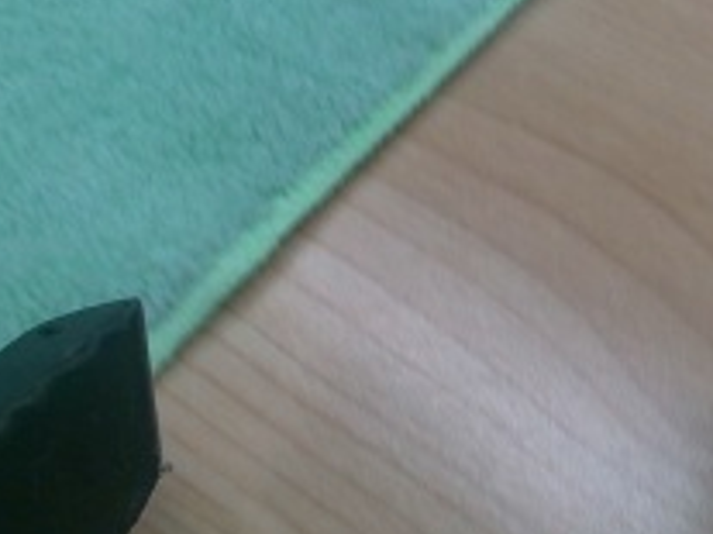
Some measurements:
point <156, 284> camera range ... 13.6 cm
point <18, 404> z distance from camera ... 6.8 cm
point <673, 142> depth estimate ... 13.7 cm
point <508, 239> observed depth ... 13.2 cm
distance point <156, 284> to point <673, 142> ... 9.8 cm
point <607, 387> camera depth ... 11.9 cm
